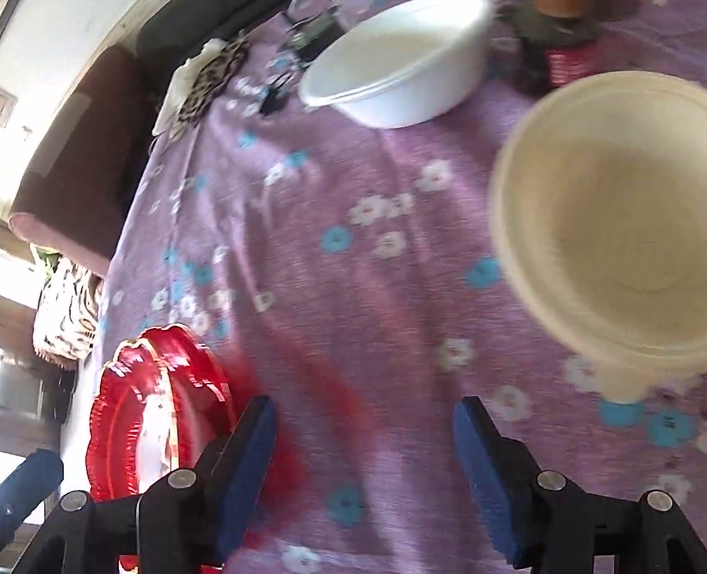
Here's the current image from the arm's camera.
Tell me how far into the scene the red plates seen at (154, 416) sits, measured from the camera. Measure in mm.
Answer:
Maybe 243 millimeters.
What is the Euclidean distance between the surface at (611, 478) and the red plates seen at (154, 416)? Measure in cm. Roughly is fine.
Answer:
My estimate is 28 centimeters.
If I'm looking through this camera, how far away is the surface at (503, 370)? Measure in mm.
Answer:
Roughly 176 millimeters from the viewpoint.
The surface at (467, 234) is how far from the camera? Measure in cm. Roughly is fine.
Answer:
About 21 centimeters.
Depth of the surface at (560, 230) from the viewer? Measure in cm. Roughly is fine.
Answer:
It's about 18 centimeters away.
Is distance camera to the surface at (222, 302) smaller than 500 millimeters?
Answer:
yep
